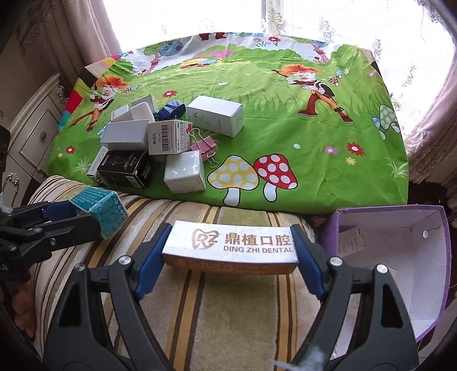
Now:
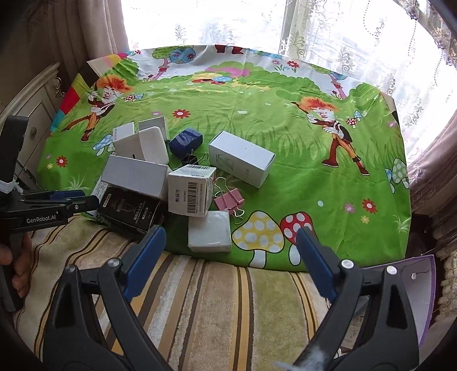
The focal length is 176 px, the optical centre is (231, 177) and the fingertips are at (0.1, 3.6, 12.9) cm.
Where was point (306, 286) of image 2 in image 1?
[280, 217]
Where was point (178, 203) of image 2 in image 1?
[155, 145]
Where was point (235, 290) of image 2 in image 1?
[200, 220]
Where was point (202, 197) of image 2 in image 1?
[172, 136]
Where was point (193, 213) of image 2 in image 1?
[166, 151]
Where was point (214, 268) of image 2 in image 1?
[185, 205]
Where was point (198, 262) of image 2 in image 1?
[174, 202]
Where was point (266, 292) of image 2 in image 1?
[232, 223]
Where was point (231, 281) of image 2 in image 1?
[198, 213]
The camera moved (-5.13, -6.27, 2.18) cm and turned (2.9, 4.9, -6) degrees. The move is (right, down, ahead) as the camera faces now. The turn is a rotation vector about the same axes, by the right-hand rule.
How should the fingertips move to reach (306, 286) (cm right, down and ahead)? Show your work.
In image 1: (280, 217)
Lens distortion: too large to triangulate
Estimated depth ≈ 15.6 cm
Right of the camera ≈ 8.3 cm
Down from the camera ≈ 12.2 cm
From the fingertips = (right, down, depth) − fingertips = (8.3, 12.2, 15.6) − (0.1, 3.6, 12.9) = (8.2, 8.6, 2.7) cm
Between the fingers? no
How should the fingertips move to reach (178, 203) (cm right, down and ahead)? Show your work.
In image 1: (155, 145)
Lens distortion: small
Without the rotation = (155, 145) rotated by (-2.9, -4.9, 6) degrees = (141, 144)
Shift in y = 144 − 203 = -59 px
Pixels from centre = 144 − 177 = -33 px
Depth = (focal length × move down − pixels from centre × move ahead) ÷ shift = (176 × (-6.27) − (-33) × 2.18) ÷ (-59) = (-1103.52 − (-71.94)) ÷ (-59) = -1031.58 ÷ (-59) = 17.5 cm
Right of the camera ≈ -5.5 cm
Down from the camera ≈ 2.7 cm
From the fingertips = (right, down, depth) − fingertips = (-5.5, 2.7, 17.5) − (0.1, 3.6, 12.9) = (-5.6, -0.9, 4.6) cm
Between the fingers? no
